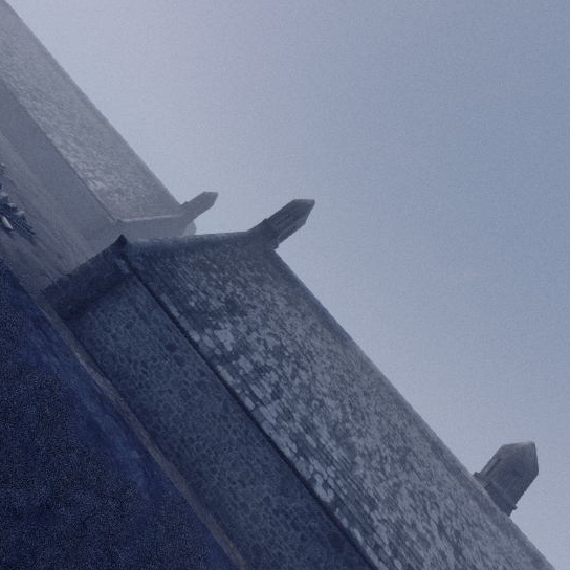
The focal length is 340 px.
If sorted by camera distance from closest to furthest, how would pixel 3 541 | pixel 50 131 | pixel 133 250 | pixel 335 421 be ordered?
1. pixel 3 541
2. pixel 133 250
3. pixel 335 421
4. pixel 50 131

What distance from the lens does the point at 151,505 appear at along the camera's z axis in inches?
317

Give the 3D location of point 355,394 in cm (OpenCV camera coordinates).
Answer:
(336, 520, 1576)

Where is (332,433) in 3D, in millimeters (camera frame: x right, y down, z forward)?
(1882, 5836, 13091)

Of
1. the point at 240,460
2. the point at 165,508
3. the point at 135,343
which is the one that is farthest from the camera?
the point at 135,343

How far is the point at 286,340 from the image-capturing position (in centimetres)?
1516

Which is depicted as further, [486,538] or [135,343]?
[486,538]

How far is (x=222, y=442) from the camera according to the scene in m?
11.2

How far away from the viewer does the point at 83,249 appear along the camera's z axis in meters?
24.7

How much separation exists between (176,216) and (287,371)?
27.0m

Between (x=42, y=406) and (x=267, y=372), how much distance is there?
25.0 feet

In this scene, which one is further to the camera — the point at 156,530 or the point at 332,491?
the point at 332,491

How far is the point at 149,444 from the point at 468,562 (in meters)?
13.4

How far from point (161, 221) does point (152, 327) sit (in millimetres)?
24636

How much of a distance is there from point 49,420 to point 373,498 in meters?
10.9

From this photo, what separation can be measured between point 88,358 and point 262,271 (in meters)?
8.91

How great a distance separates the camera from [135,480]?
8265mm

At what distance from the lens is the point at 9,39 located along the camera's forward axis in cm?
3875

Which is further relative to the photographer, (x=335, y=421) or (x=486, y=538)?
(x=486, y=538)

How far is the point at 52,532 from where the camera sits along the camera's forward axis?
4928mm

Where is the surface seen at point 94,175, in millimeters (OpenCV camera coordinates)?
(-17834, -10272, 32213)

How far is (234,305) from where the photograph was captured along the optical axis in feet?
47.6

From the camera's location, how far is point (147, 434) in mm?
10856
